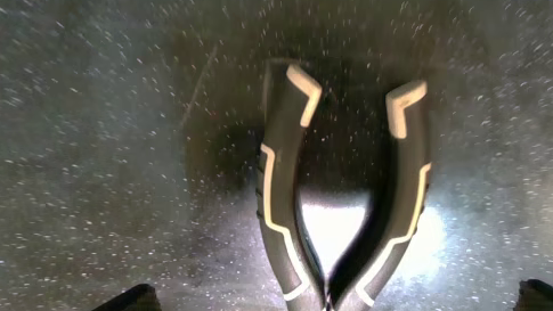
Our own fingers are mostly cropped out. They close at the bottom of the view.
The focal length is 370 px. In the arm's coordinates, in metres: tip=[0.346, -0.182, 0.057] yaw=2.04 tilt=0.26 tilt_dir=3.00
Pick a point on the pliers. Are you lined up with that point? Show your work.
Pliers: at (401, 206)
Where the gripper would land: (320, 234)
Error right in the image ≈ 0.026 m
Error up in the image ≈ 0.016 m
Image right, in the arm's axes = (cos(yaw), sin(yaw)) = (cos(2.04), sin(2.04)) = (-0.452, 0.892)
Image up, in the arm's axes = (-sin(yaw), cos(yaw)) = (-0.892, -0.452)
Move = error right × image right + error up × image up = 0.026 × (-0.452, 0.892) + 0.016 × (-0.892, -0.452) = (-0.026, 0.016) m
Target = tip + move = (0.346, -0.182) + (-0.026, 0.016) = (0.320, -0.166) m
Distance to move = √((-0.026)² + 0.016²) = 0.031 m
Lined up (within 0.02 m)? 0.031 ≥ 0.02, so no
